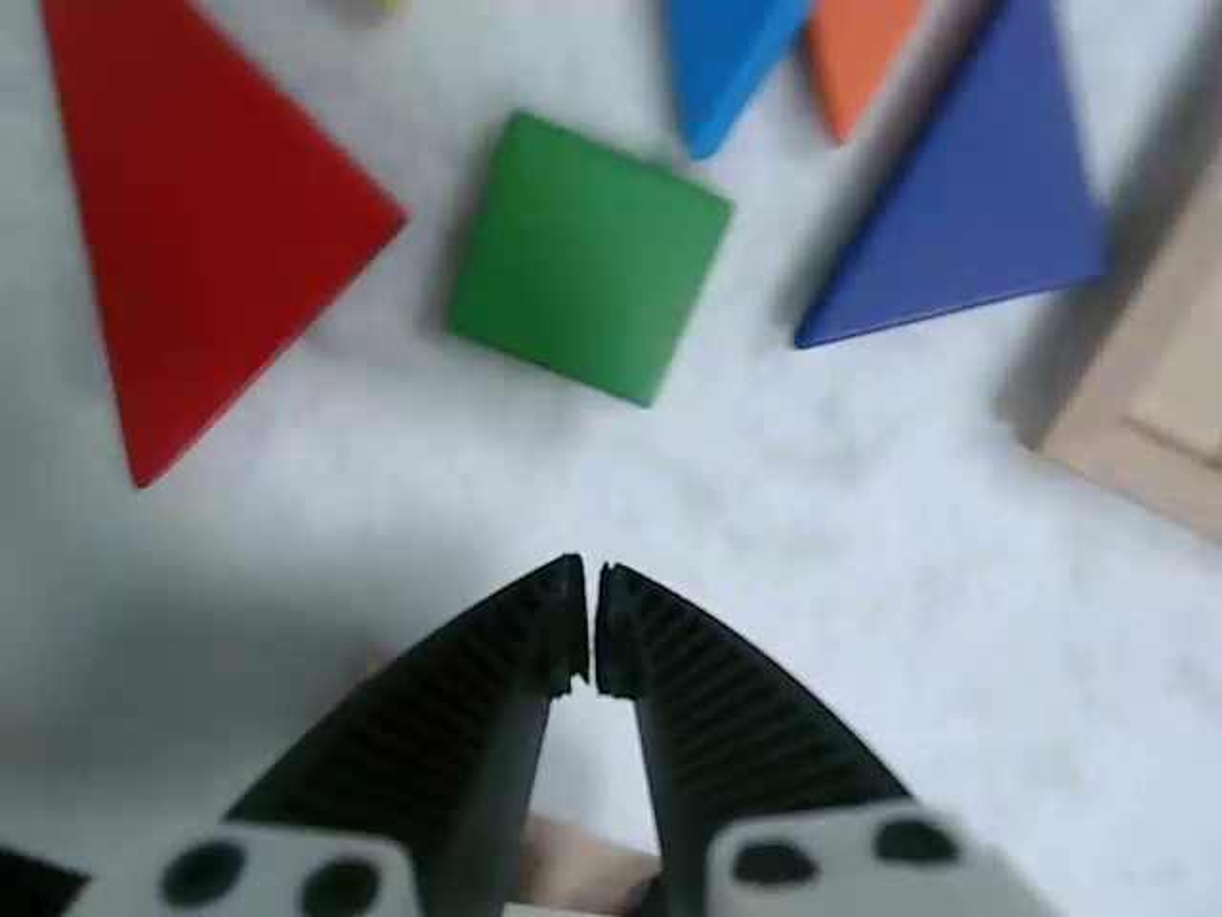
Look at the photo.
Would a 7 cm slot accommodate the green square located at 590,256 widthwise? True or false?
true
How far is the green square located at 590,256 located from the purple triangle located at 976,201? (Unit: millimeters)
59 mm
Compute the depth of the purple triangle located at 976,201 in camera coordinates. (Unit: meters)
0.132 m
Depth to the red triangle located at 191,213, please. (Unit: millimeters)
134 mm
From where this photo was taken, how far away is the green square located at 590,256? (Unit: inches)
5.3 in
